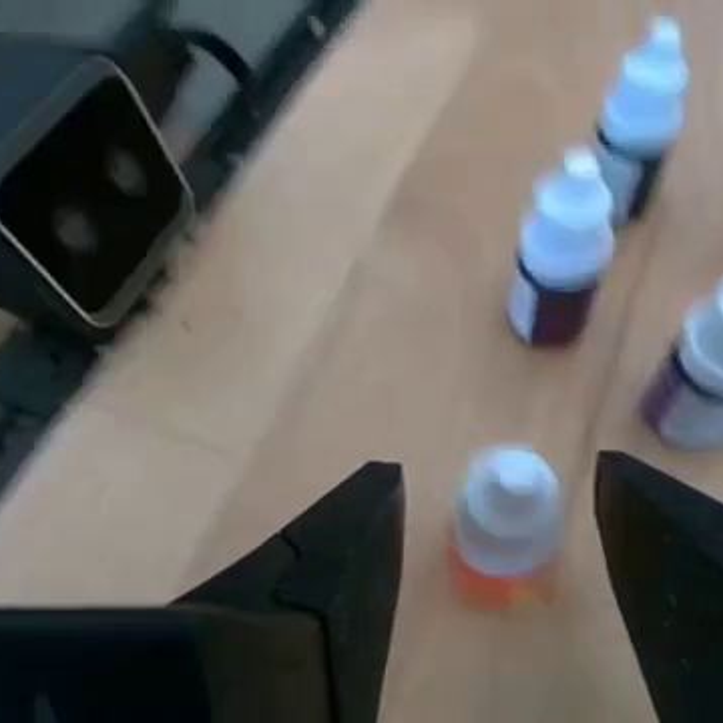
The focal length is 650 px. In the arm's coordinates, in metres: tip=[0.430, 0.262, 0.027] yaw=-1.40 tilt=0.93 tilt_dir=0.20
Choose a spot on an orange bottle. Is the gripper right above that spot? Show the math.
Orange bottle: pixel (505, 527)
Going straight down, the gripper lands at: (496, 528)
Error right in the image ~ -0.001 m
Error up in the image ~ -0.013 m
Image right, in the arm's axes = (cos(yaw), sin(yaw)) = (cos(-1.40), sin(-1.40)) = (0.170, -0.985)
Image up, in the arm's axes = (-sin(yaw), cos(yaw)) = (0.985, 0.170)
Move = error right * image right + error up * image up = -0.001 * (0.170, -0.985) + (-0.013) * (0.985, 0.170) = (-0.013, -0.001) m
New position = tip + move = (0.430, 0.262) + (-0.013, -0.001) = (0.417, 0.261) m
Distance to move = sqrt((-0.013)**2 + (-0.001)**2) = 0.013 m
Lined up (within 0.02 m)? 0.013 < 0.02, so yes
